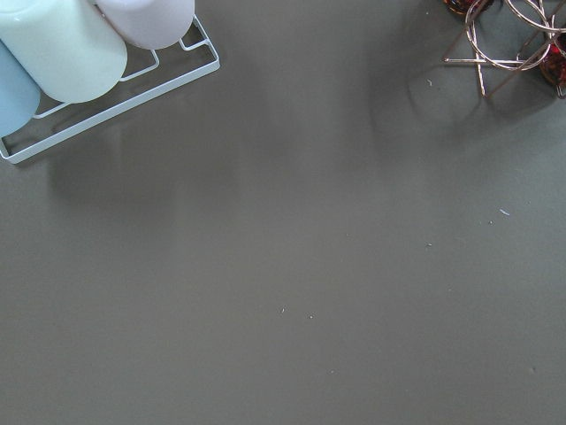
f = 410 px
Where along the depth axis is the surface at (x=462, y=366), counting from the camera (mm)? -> 382 mm
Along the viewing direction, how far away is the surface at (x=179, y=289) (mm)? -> 382 mm
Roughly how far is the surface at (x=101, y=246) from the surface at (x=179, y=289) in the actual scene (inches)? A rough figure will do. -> 3 in
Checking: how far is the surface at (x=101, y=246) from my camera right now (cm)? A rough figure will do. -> 39 cm
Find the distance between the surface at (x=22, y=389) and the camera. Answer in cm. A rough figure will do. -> 36 cm
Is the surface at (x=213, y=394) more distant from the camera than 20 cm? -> yep
